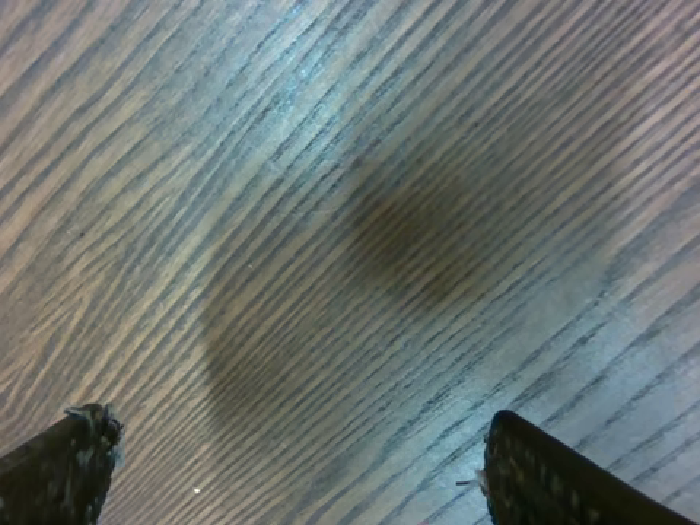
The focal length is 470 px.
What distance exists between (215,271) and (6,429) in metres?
0.10

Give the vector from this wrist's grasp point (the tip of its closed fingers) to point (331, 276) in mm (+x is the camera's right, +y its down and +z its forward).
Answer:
(3, -31, 40)

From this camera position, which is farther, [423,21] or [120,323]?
[120,323]

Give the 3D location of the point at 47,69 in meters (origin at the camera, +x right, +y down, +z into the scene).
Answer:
(-0.086, -0.055, 0.126)

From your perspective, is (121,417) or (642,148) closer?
(642,148)

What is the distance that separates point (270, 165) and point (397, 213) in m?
0.04

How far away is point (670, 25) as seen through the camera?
0.382 ft

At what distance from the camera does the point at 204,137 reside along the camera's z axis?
0.420ft

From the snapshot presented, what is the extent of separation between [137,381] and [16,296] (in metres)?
0.05

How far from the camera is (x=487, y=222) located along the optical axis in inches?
5.08

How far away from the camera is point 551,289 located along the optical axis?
13.2 centimetres

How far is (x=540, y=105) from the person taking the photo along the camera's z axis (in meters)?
0.12

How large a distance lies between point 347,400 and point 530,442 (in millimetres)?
70

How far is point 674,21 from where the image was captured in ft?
0.38

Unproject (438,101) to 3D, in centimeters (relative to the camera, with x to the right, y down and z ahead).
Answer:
(2.2, -4.1, 12.3)

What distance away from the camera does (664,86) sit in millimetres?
120

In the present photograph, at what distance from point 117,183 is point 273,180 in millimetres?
47

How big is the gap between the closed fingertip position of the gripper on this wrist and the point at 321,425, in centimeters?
5.3

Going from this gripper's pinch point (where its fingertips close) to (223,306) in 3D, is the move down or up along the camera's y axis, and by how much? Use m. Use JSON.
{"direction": "up", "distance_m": 0.021}

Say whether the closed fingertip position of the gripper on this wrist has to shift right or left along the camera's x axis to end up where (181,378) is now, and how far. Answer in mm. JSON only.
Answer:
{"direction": "left", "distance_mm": 44}

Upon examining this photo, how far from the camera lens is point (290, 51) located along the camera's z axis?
4.81 inches

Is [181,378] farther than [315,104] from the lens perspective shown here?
Yes

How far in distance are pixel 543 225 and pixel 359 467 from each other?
0.294ft

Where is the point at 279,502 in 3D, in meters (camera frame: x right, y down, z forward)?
(-0.023, 0.078, 0.153)

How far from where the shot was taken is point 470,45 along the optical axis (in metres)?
0.12
